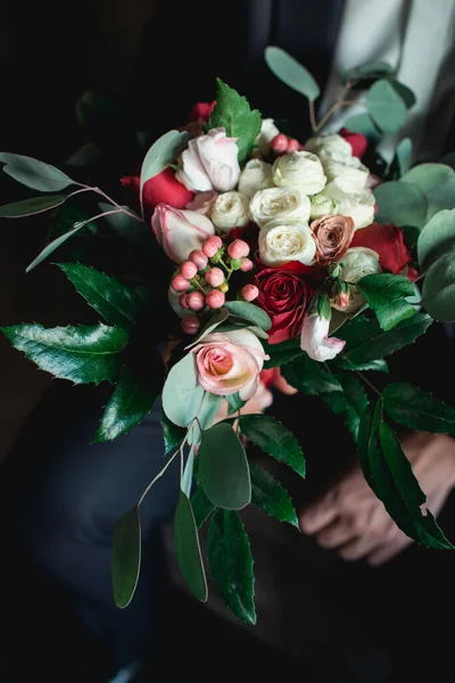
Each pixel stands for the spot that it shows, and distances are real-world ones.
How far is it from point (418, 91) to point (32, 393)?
0.79 metres

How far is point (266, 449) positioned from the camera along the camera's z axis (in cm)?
49

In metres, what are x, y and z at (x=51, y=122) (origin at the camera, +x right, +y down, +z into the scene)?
(-0.33, -0.41, 1.08)

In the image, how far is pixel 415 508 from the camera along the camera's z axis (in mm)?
452

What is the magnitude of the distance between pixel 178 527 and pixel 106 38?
103 cm

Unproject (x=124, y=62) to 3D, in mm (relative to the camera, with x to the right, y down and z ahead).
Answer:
(-203, -550, 1138)

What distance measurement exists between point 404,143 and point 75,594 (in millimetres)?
722

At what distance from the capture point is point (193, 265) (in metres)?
0.45

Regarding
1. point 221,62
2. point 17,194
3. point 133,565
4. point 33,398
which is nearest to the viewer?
point 133,565

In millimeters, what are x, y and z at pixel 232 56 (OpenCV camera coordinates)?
(7, -372, 755)

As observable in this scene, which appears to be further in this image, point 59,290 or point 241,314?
point 59,290

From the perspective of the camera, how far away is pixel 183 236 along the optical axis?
1.55 feet

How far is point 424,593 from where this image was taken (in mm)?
751

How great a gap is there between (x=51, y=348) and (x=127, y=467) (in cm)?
34

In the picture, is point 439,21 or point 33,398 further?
point 33,398

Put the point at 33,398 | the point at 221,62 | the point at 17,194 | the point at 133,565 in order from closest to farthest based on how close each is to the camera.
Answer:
1. the point at 133,565
2. the point at 17,194
3. the point at 221,62
4. the point at 33,398

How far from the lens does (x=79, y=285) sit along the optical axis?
458 millimetres

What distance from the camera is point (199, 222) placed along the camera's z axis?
48 centimetres

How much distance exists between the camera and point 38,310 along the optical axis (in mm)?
1073

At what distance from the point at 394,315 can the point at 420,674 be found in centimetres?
53

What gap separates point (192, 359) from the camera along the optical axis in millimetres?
441

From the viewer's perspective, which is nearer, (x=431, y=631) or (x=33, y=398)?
(x=431, y=631)

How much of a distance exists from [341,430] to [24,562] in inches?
18.6
